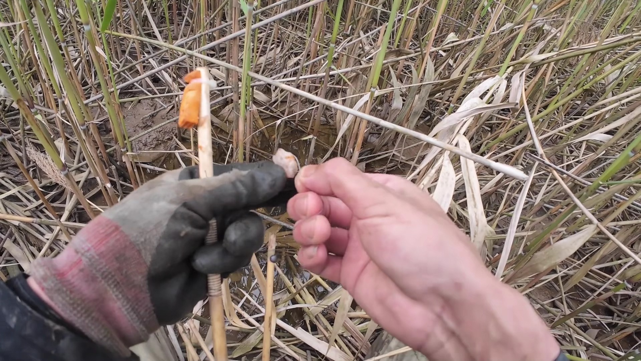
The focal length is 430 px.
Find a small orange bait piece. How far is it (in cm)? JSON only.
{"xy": [190, 101], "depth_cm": 32.2}
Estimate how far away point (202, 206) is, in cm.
30.5
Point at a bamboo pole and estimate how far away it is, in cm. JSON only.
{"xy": [213, 229], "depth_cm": 32.2}
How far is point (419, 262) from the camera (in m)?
0.296
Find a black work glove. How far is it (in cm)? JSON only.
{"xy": [159, 250], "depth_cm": 29.4}
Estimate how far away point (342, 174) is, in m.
0.328
